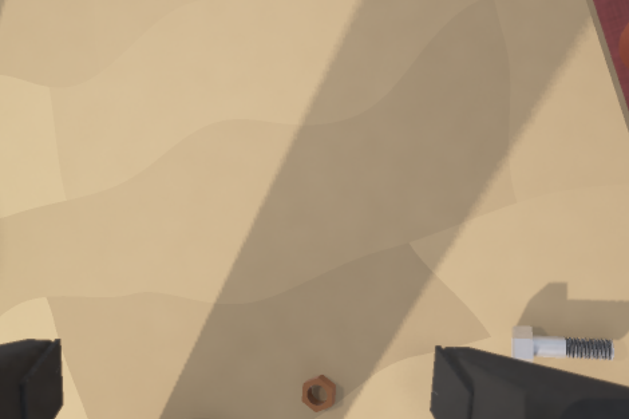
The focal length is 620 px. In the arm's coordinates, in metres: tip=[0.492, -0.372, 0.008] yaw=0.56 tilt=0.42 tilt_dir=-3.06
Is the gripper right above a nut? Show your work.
Nut: pixel (312, 399)
Where the gripper would land: (352, 309)
Gap right in the image ≈ -0.011 m
Gap up in the image ≈ -0.029 m
Image right, in the arm's axes = (cos(yaw), sin(yaw)) = (cos(0.56), sin(0.56)) = (0.847, 0.531)
Image up, in the arm's axes = (-sin(yaw), cos(yaw)) = (-0.531, 0.847)
Move = gap right × image right + gap up × image up = -0.011 × (0.847, 0.531) + (-0.029) × (-0.531, 0.847) = (0.006, -0.030) m
New position = tip + move = (0.492, -0.372) + (0.006, -0.030) = (0.498, -0.402) m
Distance to move = √(0.006² + (-0.030)²) = 0.031 m
Lined up (within 0.02 m)? 0.031 ≥ 0.02, so no
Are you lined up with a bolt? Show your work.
Bolt: pixel (557, 346)
Where the gripper would land: (352, 309)
Gap right in the image ≈ 0.058 m
Gap up in the image ≈ -0.005 m
Image right, in the arm's axes = (cos(yaw), sin(yaw)) = (cos(0.56), sin(0.56)) = (0.847, 0.531)
Image up, in the arm's axes = (-sin(yaw), cos(yaw)) = (-0.531, 0.847)
Move = gap right × image right + gap up × image up = 0.058 × (0.847, 0.531) + (-0.005) × (-0.531, 0.847) = (0.052, 0.027) m
New position = tip + move = (0.492, -0.372) + (0.052, 0.027) = (0.544, -0.345) m
Distance to move = √(0.052² + 0.027²) = 0.059 m
Lined up (within 0.02 m)? 0.059 ≥ 0.02, so no
